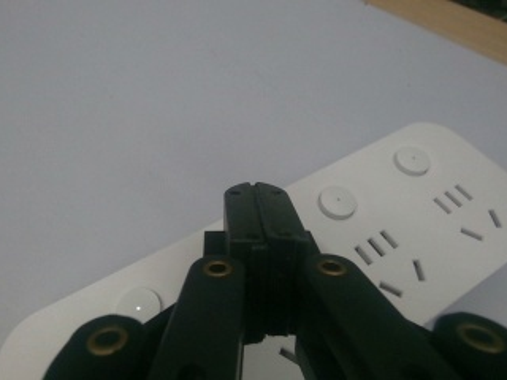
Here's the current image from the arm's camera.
Prompt: Would a small pan to the left move the round button seen at 338,203 closer to the edge of the picture?
Response: Yes

Prompt: If one sentence says the power strip is not left of centre and another says the power strip is not right of centre, which sentence is wrong, the first or the second?
Response: The second

